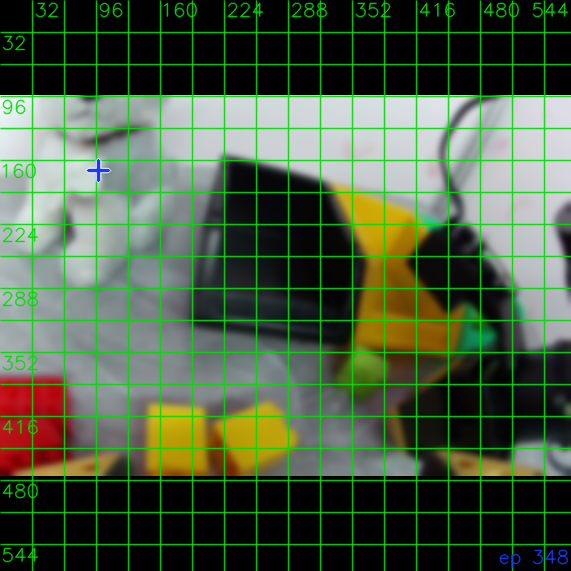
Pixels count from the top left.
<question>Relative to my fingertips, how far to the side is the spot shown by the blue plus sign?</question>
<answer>left 12.1 centimeters</answer>
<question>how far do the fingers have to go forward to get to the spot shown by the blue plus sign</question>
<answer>14.6 centimeters</answer>
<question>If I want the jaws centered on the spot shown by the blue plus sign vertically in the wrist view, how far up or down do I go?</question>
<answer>up 8.1 centimeters</answer>
